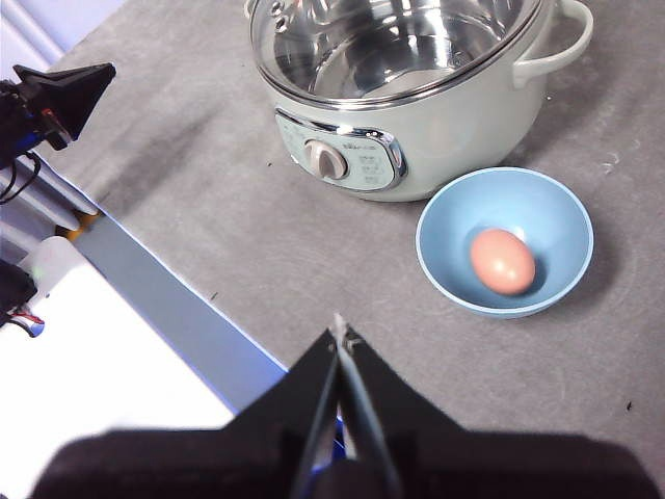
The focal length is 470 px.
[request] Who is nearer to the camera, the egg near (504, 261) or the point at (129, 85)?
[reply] egg near (504, 261)
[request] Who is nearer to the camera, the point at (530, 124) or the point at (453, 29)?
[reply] point at (530, 124)
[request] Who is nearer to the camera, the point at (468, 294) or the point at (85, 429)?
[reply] point at (468, 294)
